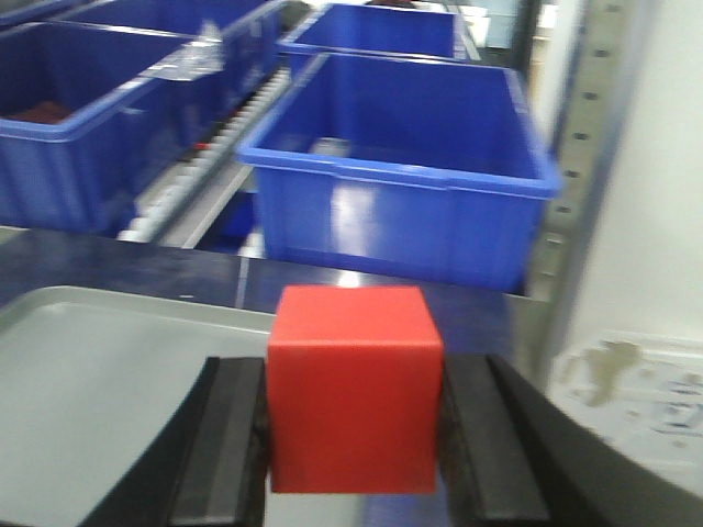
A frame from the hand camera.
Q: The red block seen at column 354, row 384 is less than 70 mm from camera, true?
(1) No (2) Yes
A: (1) No
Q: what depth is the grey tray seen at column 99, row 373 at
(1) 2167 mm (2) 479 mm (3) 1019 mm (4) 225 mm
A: (2) 479 mm
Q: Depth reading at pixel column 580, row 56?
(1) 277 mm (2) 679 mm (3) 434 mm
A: (2) 679 mm
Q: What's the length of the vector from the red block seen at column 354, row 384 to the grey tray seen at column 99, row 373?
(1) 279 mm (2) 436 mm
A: (2) 436 mm
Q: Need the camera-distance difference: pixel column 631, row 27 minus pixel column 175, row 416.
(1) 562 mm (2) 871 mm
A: (1) 562 mm
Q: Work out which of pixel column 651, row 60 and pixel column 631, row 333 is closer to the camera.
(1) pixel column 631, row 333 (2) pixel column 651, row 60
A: (2) pixel column 651, row 60
